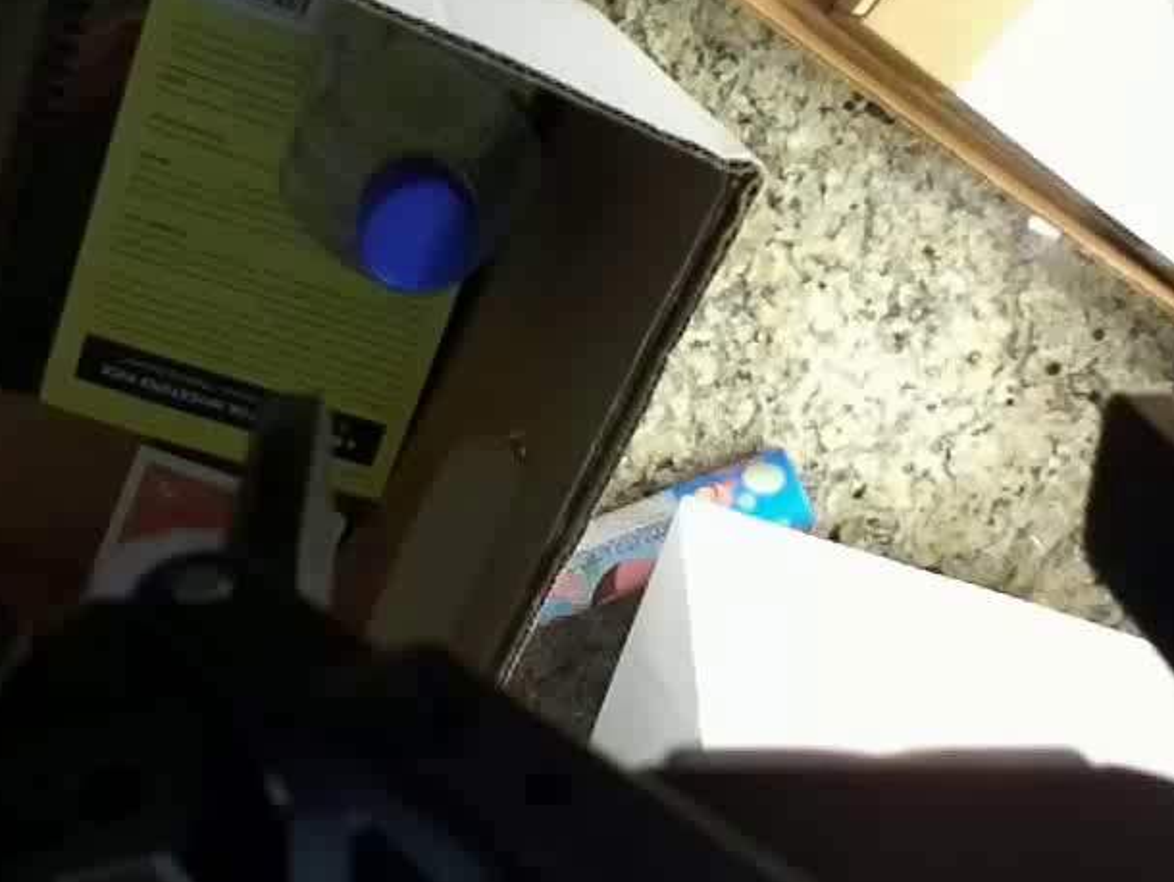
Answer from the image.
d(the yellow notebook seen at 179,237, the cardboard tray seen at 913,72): 28.5 centimetres
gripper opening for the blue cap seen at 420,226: 2.9 centimetres
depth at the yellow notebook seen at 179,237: 52.4 centimetres
